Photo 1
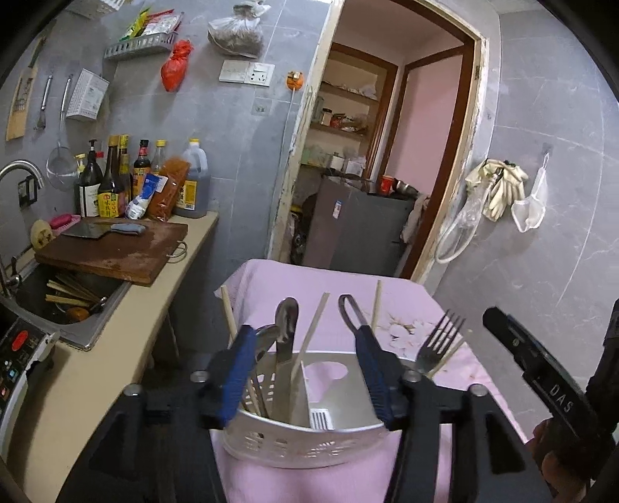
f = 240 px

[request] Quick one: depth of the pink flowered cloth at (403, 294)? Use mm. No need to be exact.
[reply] It's about 567 millimeters away.
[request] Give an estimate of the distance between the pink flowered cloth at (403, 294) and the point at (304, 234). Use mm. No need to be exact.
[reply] Roughly 1351 millimeters.
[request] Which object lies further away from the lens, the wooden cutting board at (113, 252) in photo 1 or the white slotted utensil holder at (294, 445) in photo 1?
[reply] That would be the wooden cutting board.
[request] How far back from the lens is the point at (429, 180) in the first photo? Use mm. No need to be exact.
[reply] The camera is 1239 millimeters from the point at (429, 180) in the first photo.
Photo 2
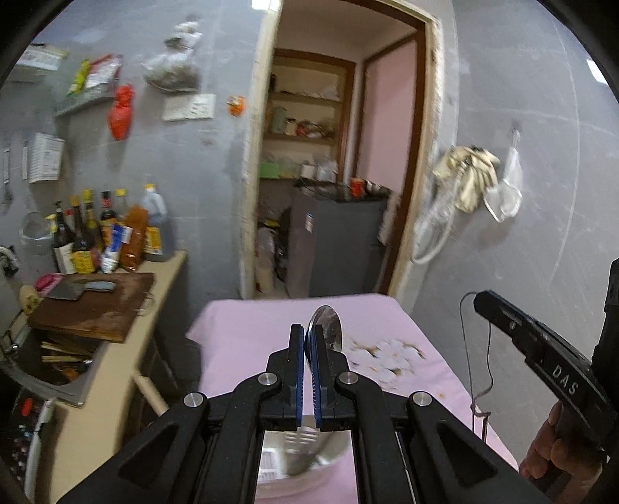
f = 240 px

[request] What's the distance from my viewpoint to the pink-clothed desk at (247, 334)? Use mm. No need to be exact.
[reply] Close to 459 millimeters.
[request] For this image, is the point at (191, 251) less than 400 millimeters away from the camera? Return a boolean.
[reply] False
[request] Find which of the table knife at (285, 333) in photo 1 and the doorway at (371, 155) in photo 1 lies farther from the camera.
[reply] the doorway
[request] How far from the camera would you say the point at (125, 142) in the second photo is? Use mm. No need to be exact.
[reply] 540 millimeters, roughly.
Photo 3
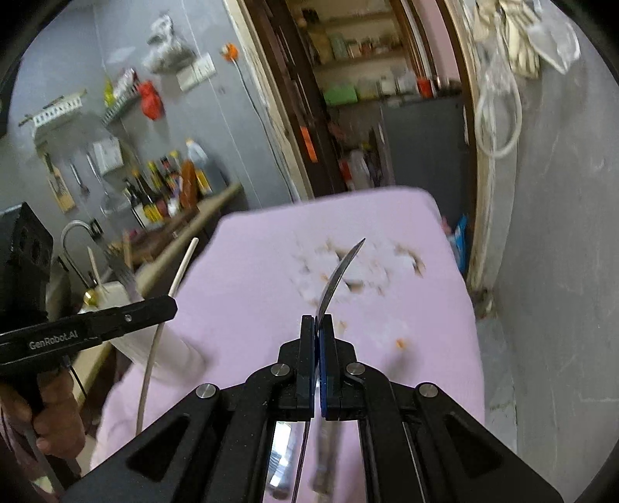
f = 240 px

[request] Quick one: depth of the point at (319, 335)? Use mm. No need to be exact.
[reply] The depth is 104 millimeters.
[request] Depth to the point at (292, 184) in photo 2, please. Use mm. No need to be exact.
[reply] Close to 1973 millimeters.
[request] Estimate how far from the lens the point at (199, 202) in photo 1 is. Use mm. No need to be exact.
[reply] Close to 674 millimeters.
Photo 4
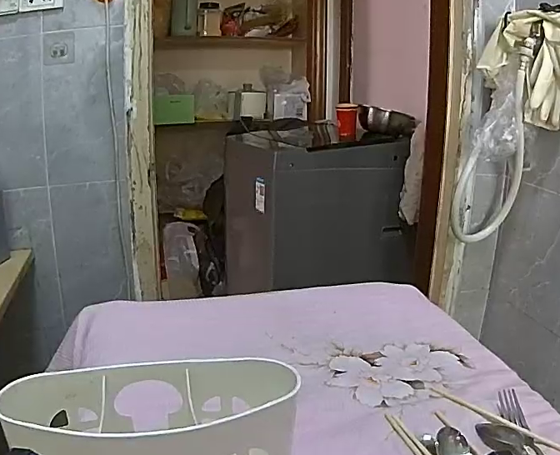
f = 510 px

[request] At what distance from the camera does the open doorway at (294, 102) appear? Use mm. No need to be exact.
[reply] I'd estimate 2198 millimeters.
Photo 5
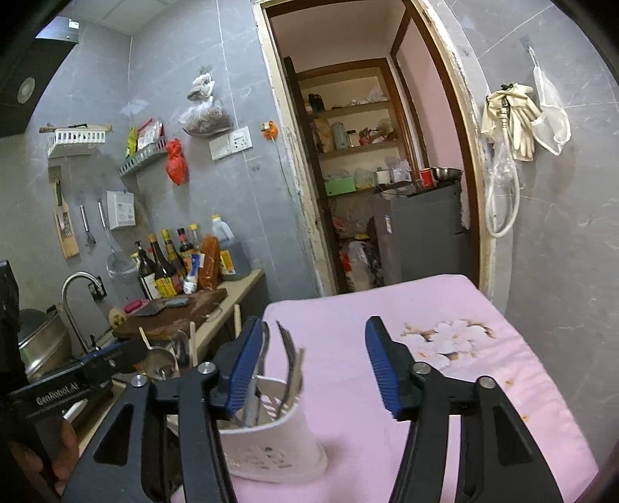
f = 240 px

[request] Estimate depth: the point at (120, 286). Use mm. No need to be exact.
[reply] The depth is 721 millimeters.
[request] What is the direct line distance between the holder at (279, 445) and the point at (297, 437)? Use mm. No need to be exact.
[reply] Around 18 millimeters.
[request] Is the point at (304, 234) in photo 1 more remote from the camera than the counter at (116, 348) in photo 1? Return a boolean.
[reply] True
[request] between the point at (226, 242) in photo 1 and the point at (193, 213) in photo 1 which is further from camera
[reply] The more distant is the point at (226, 242) in photo 1.
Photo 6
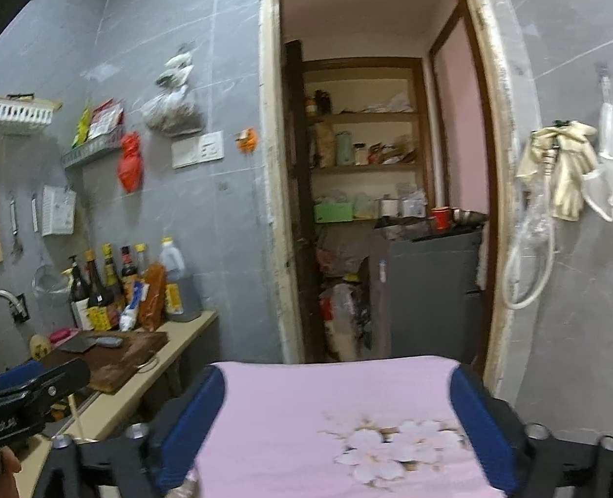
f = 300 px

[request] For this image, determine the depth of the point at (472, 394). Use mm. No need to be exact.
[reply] The camera is 81 millimeters from the point at (472, 394).
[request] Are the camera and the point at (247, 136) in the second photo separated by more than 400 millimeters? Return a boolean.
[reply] True
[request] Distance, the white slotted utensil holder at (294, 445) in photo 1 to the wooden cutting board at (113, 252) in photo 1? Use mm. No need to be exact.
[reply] 482 millimeters
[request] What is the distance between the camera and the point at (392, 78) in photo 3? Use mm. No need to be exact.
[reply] 1415 millimeters.
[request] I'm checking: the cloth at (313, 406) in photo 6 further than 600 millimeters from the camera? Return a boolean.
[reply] False
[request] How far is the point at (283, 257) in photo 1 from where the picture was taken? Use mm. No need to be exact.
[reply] 1871 millimeters or so.
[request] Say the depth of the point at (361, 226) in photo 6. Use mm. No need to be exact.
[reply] 2049 millimeters from the camera.
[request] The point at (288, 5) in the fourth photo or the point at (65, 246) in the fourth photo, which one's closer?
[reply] The closer one is the point at (65, 246) in the fourth photo.
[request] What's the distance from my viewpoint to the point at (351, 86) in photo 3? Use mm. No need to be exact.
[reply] It's 1430 millimeters away.
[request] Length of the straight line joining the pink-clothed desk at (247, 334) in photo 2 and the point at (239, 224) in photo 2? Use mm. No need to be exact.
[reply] It's about 455 millimeters.
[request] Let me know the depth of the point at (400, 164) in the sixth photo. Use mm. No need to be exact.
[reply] Somewhere near 1999 millimeters.
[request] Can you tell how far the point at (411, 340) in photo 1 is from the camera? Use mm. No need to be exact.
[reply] 425 millimeters or so.
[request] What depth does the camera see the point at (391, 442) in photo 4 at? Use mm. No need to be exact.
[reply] It's 420 millimeters away.
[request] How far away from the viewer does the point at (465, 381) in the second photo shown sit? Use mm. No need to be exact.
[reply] The camera is 754 millimeters from the point at (465, 381) in the second photo shown.
